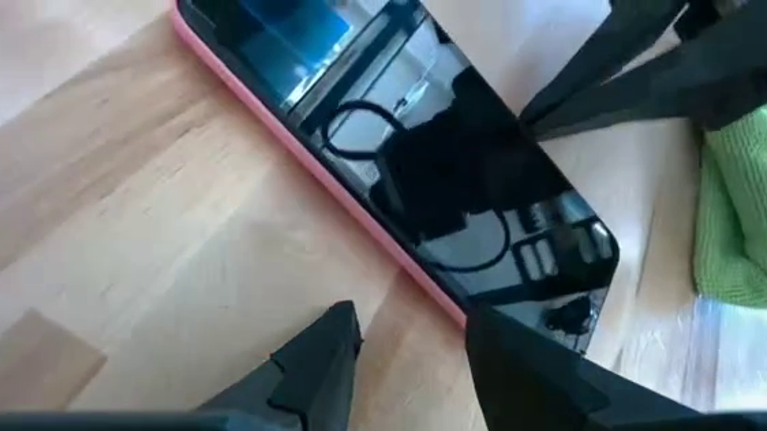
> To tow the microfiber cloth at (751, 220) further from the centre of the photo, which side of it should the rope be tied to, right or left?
Right.
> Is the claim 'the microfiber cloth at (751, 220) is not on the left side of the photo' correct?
Yes.
